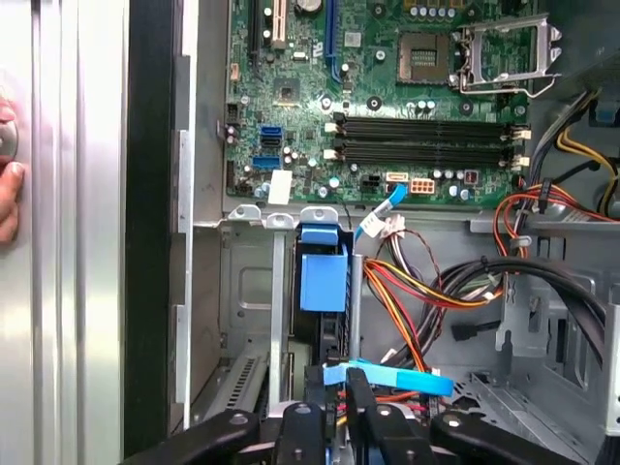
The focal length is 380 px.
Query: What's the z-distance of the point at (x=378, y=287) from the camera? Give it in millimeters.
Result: approx. 270 mm
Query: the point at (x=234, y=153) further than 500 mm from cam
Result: no
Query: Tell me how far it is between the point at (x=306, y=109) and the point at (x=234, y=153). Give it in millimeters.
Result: approx. 69 mm
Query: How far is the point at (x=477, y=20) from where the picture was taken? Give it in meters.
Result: approx. 0.308 m
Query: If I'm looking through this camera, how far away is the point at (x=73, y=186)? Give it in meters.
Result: approx. 0.338 m
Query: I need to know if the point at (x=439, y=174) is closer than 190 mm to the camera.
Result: no
